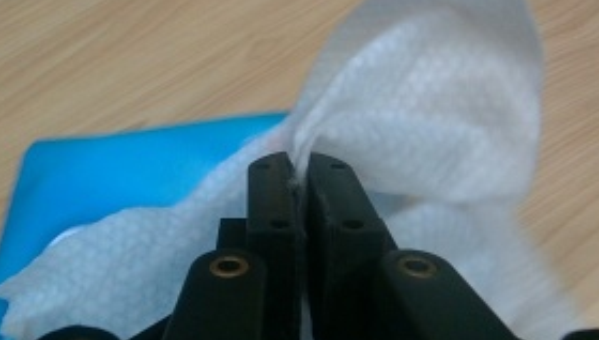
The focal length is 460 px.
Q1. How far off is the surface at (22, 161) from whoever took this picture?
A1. It's about 14.4 centimetres away.

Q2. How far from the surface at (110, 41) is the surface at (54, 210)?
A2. Straight line: 15.8 centimetres.

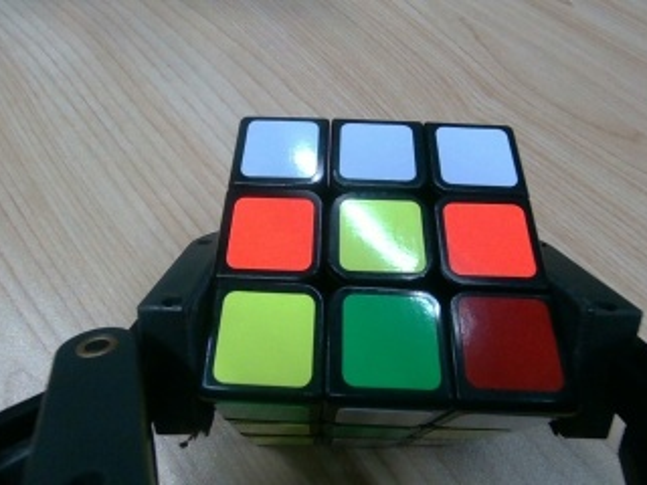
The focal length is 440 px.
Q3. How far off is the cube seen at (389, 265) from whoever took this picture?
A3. It's about 6.6 centimetres away.

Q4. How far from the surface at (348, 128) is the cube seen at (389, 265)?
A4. Straight line: 2.8 centimetres.

